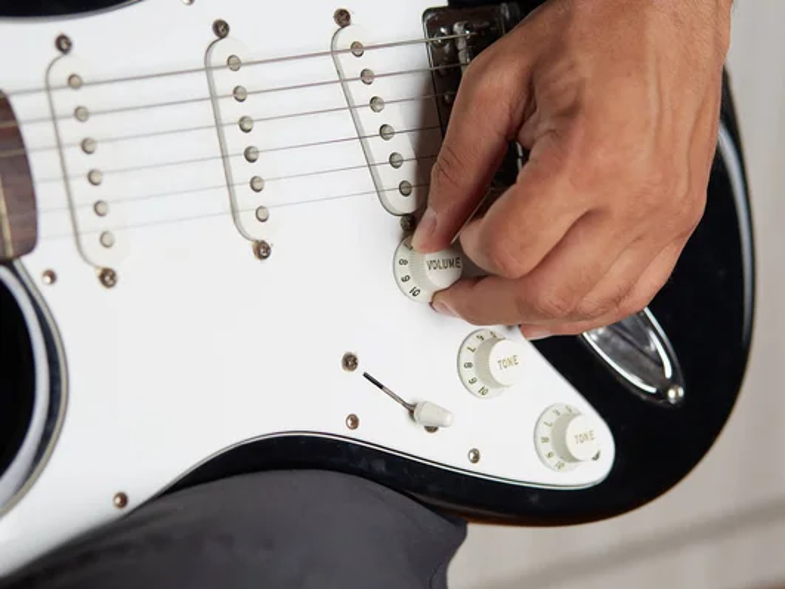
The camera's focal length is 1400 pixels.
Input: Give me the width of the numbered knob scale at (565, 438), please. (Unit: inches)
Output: 1.0 inches.
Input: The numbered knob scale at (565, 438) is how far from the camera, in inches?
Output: 19.0 inches.
